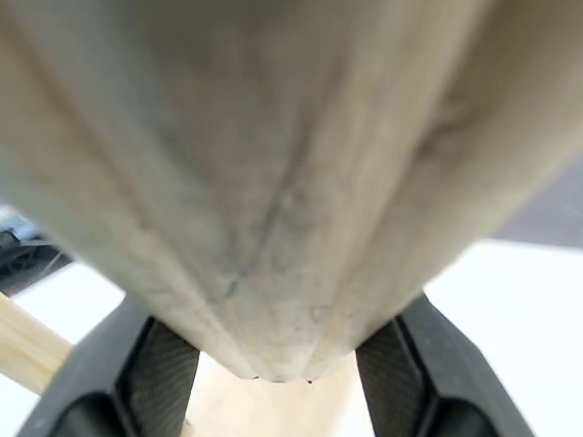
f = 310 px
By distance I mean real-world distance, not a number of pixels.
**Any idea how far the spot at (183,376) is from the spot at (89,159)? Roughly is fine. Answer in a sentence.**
Measured in 3D, the distance from the spot at (183,376) to the spot at (89,159) is 57 millimetres.

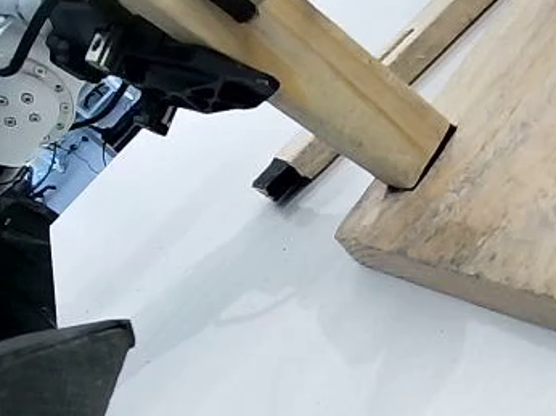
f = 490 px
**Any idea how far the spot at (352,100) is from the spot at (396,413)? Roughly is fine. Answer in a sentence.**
Measured in 3D, the distance from the spot at (352,100) to the spot at (396,413) is 127 millimetres.

